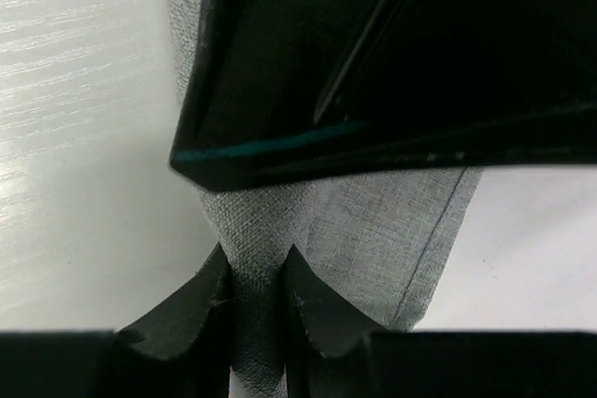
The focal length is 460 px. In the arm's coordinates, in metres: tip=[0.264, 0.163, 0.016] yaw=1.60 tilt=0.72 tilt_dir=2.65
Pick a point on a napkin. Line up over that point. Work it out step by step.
Napkin: pixel (380, 238)
Where the gripper would land: (246, 236)
Gap right in the picture ≈ 0.056 m
Gap up in the picture ≈ -0.010 m
Picture right, in the arm's axes = (cos(yaw), sin(yaw)) = (cos(1.60), sin(1.60)) = (-0.029, 1.000)
Picture up, in the arm's axes = (-sin(yaw), cos(yaw)) = (-1.000, -0.029)
Move = gap right × picture right + gap up × picture up = 0.056 × (-0.029, 1.000) + (-0.010) × (-1.000, -0.029) = (0.008, 0.056) m
New position = tip + move = (0.264, 0.163) + (0.008, 0.056) = (0.272, 0.219) m
Distance to move = √(0.008² + 0.056²) = 0.057 m
Already lined up (within 0.02 m)? 0.057 ≥ 0.02, so no
